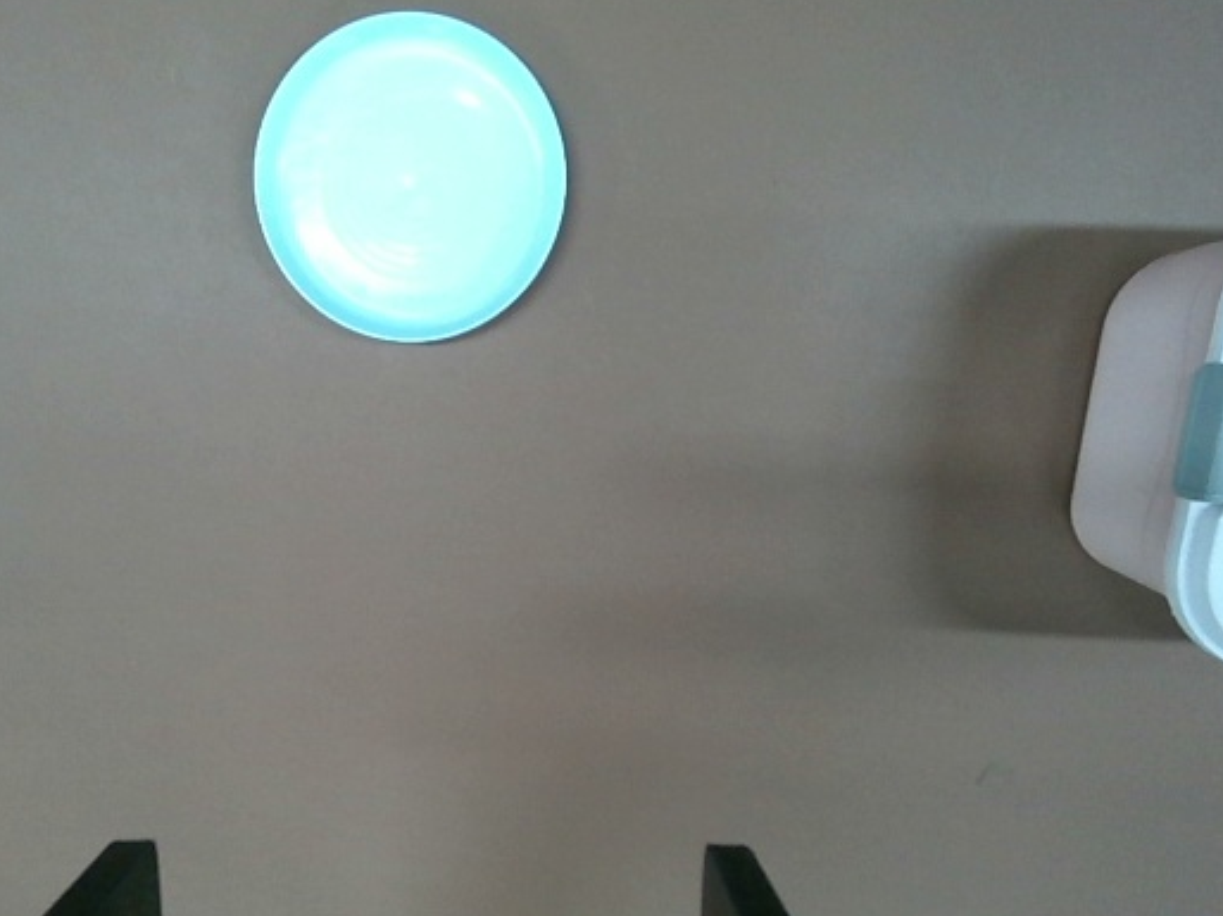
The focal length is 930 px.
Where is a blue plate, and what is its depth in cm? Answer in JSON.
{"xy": [410, 162], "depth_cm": 55.2}
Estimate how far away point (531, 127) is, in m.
0.540
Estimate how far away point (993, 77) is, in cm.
53.7
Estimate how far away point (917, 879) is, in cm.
65.1
